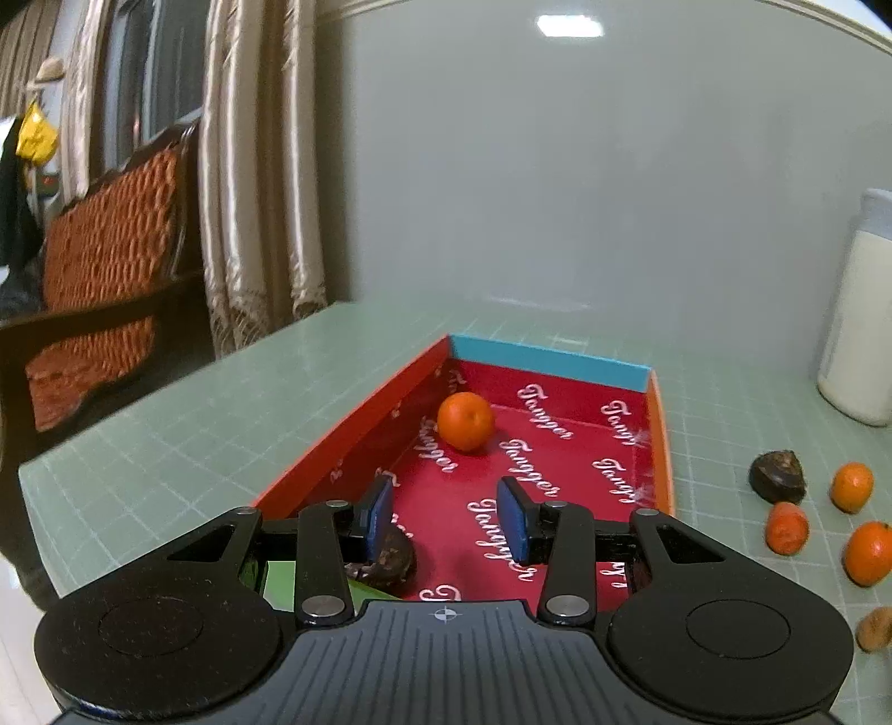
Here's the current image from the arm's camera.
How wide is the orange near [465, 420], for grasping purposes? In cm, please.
3.9 centimetres
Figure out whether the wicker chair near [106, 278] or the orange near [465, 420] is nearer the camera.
the orange
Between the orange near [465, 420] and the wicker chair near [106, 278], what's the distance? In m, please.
1.046 metres
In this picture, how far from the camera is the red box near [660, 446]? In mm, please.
203 millimetres
